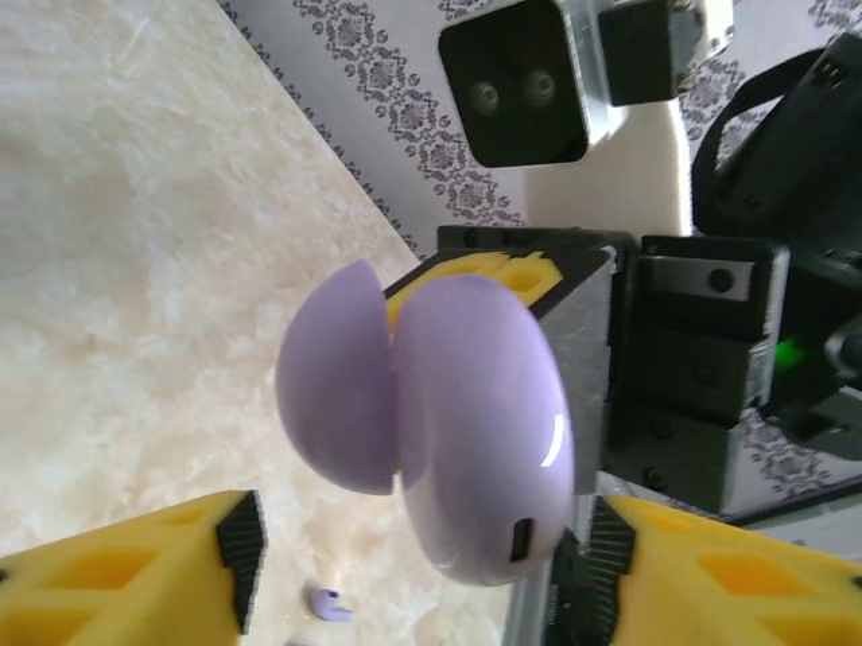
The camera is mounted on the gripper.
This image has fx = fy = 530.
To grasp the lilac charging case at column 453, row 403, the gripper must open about 2 inches.
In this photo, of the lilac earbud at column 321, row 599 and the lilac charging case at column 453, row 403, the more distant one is the lilac earbud.
